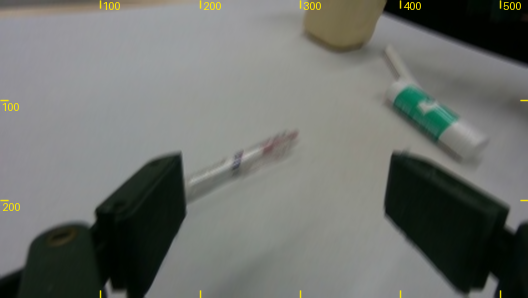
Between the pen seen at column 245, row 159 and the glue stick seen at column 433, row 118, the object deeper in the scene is the glue stick.
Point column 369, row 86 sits 312 millimetres from the camera.
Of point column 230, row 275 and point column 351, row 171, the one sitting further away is point column 351, row 171.
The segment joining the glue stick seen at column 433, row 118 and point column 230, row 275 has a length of 218 millimetres.
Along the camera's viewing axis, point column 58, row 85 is 232 millimetres out.
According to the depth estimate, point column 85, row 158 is 177 millimetres from the camera.
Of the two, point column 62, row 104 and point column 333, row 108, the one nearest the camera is point column 62, row 104.
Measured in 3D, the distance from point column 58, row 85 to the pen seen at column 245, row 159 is 181 millimetres.
